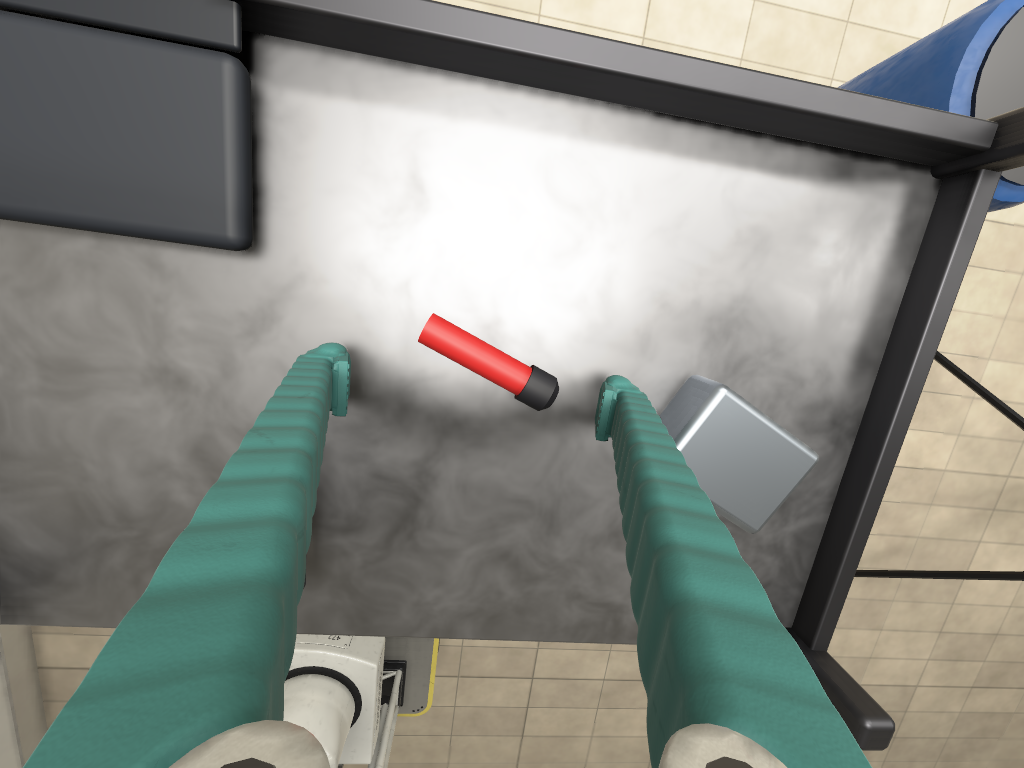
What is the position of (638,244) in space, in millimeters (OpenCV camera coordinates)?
(104, -115, 317)

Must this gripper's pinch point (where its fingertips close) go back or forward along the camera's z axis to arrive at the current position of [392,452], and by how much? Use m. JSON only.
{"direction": "forward", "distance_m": 0.036}

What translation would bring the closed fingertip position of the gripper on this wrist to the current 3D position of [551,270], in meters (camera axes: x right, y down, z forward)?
(0.059, -0.097, 0.013)

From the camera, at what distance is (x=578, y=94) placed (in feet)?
0.93

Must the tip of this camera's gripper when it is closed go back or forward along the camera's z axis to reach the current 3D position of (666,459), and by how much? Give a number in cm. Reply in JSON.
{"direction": "back", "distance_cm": 14.5}

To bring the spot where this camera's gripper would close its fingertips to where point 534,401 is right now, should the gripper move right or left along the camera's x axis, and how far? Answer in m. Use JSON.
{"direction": "right", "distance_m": 0.044}

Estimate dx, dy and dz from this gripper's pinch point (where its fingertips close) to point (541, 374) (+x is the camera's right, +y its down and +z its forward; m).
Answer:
(0.050, -0.012, 0.006)

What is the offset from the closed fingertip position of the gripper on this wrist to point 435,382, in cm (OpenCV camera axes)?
(-3.9, -0.5, 2.6)

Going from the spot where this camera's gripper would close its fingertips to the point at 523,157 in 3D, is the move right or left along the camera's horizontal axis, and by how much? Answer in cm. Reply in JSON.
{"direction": "right", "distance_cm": 3.5}

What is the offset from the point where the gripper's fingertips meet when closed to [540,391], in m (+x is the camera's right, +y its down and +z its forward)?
(0.049, 0.002, 0.002)

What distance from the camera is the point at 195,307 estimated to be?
29.8 centimetres

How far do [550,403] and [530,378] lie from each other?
1.08 inches

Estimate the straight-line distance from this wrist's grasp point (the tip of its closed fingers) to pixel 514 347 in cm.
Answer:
5.1

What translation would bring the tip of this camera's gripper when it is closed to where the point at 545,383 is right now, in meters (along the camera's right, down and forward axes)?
(0.053, -0.004, 0.004)

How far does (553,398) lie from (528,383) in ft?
0.08

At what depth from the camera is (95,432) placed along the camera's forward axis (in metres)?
0.31

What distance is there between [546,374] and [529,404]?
0.092 feet

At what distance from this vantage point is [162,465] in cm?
32.3

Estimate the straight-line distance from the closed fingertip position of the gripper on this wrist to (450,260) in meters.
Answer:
0.10

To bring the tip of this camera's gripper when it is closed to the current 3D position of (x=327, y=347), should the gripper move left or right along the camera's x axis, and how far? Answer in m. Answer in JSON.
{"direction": "left", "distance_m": 0.101}
